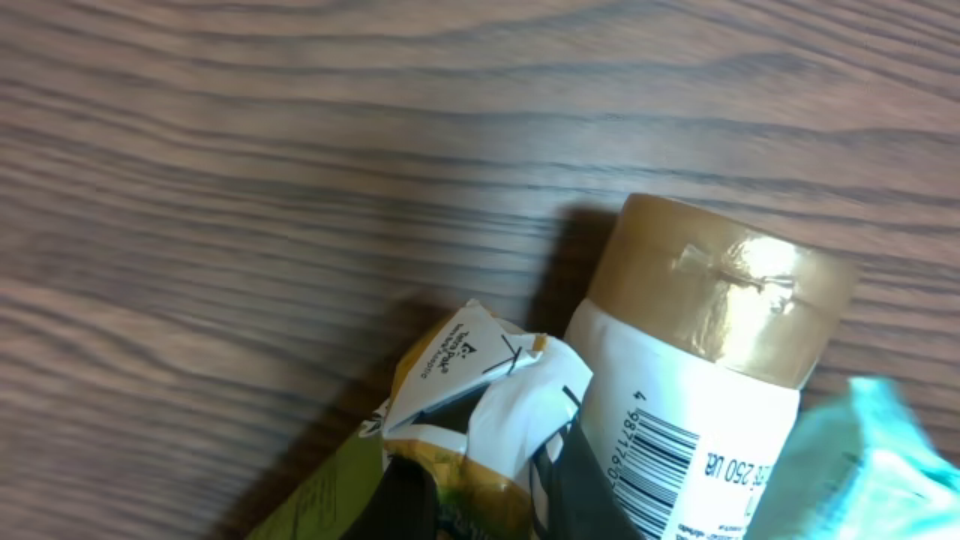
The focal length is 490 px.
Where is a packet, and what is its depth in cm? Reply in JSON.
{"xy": [864, 485], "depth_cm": 11.4}
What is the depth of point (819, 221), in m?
0.142
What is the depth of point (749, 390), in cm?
8.6
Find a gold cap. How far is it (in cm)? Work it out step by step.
Position in the image: (738, 294)
Edges: (606, 249), (832, 331)
Size in pixels = √((832 − 606)² + (331 − 249)²) = 240 px
Physical size ≈ 4.5 cm
Distance from the camera = focal length × physical size / size in pixels = 490 × 4.5 / 240 = 9.2 cm
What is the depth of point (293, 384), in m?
0.136
